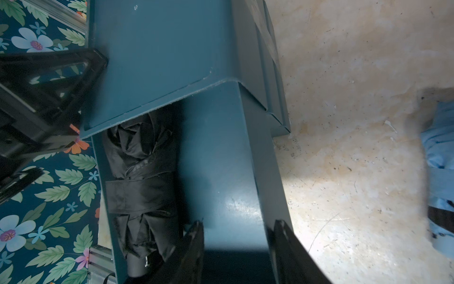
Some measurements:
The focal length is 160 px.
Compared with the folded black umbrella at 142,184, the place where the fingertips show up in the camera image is lower.
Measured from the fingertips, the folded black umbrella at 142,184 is 99 mm away.
